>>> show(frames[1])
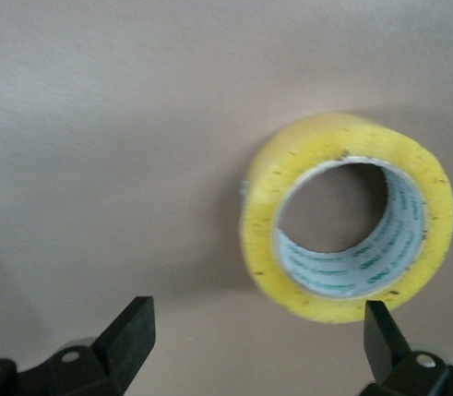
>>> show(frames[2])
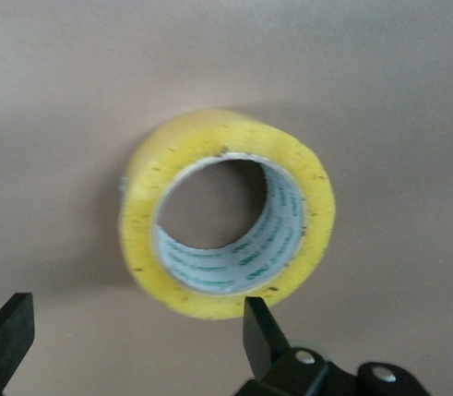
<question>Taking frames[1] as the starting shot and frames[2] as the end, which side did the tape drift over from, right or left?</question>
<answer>Right</answer>
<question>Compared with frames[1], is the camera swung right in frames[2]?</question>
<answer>Yes</answer>
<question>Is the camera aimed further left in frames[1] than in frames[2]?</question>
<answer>Yes</answer>
